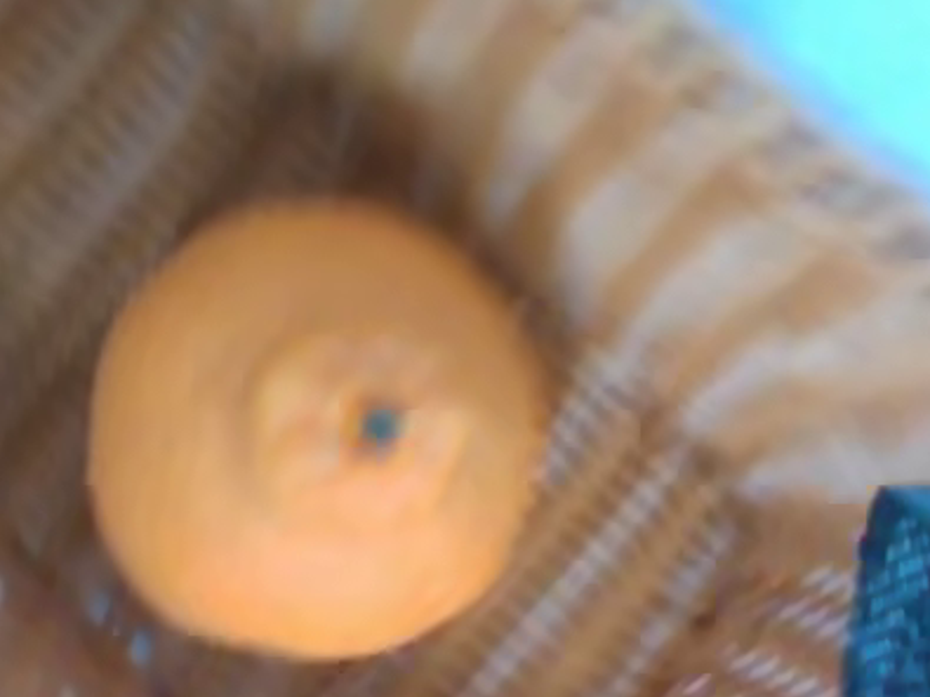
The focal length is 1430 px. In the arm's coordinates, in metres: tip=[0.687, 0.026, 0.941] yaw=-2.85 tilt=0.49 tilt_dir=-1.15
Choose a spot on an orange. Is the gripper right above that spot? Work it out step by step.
Orange: pixel (323, 422)
Spot straight below the gripper: (308, 459)
Error right in the image ≈ 0.003 m
Error up in the image ≈ 0.006 m
Image right, in the arm's axes = (cos(yaw), sin(yaw)) = (cos(-2.85), sin(-2.85)) = (-0.958, -0.287)
Image up, in the arm's axes = (-sin(yaw), cos(yaw)) = (0.287, -0.958)
Move = error right · image right + error up · image up = 0.003 · (-0.958, -0.287) + 0.006 · (0.287, -0.958) = (-0.001, -0.007) m
New position = tip + move = (0.687, 0.026) + (-0.001, -0.007) = (0.686, 0.019) m
Length of the move = √((-0.001)² + (-0.007)²) = 0.007 m
Lined up (within 0.02 m)? 0.007 < 0.02, so yes
